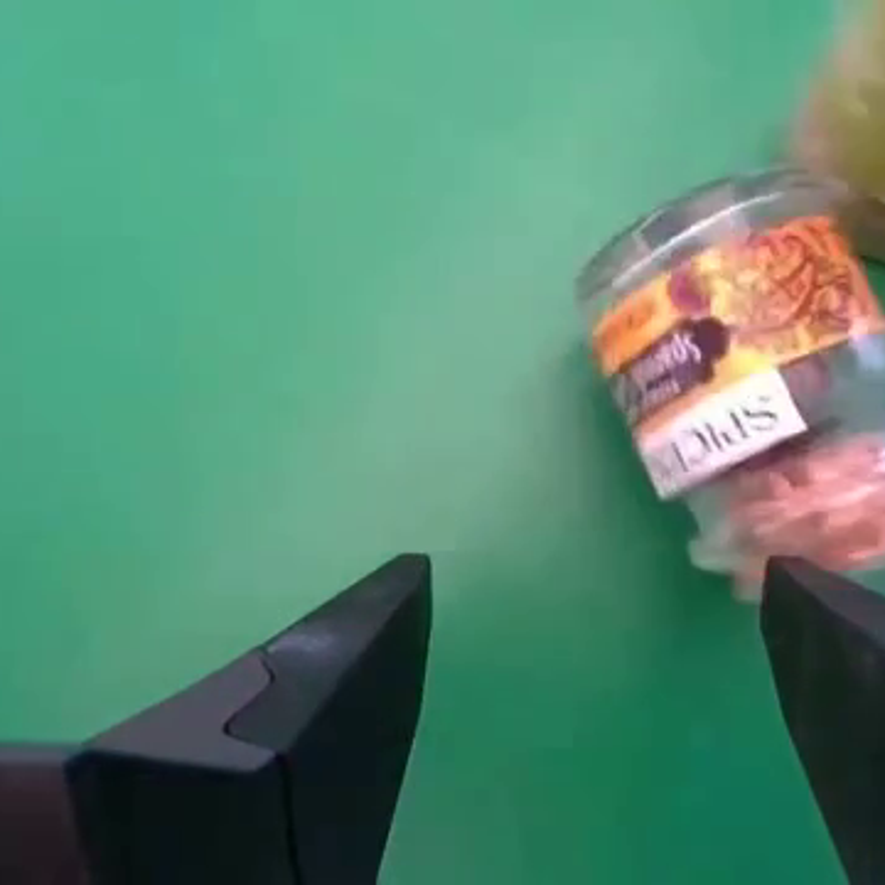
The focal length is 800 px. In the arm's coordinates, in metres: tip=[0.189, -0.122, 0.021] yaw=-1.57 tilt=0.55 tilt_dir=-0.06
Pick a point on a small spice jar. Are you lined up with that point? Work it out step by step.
Small spice jar: at (753, 369)
Spot straight below the gripper: (551, 594)
Gap right in the picture: about 0.022 m
Gap up in the picture: about 0.028 m
Picture right, in the arm's axes = (cos(yaw), sin(yaw)) = (cos(-1.57), sin(-1.57)) = (0.001, -1.000)
Picture up, in the arm's axes = (-sin(yaw), cos(yaw)) = (1.000, 0.001)
Move = gap right * picture right + gap up * picture up = 0.022 * (0.001, -1.000) + 0.028 * (1.000, 0.001) = (0.028, -0.022) m
New position = tip + move = (0.189, -0.122) + (0.028, -0.022) = (0.217, -0.144) m
Length of the move = sqrt(0.028^2 + (-0.022)^2) = 0.036 m
Lined up (within 0.02 m)? 0.036 >= 0.02, so no
